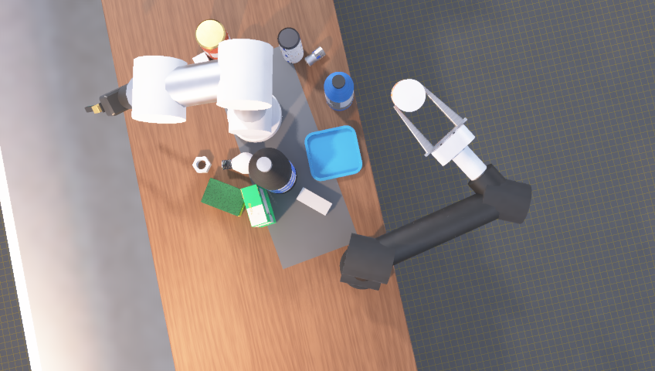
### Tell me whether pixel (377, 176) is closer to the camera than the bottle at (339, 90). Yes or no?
no

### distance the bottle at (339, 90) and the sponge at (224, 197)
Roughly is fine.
Around 0.4 meters, point to point.

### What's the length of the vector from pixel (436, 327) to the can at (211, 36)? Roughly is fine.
Looks like 1.4 meters.

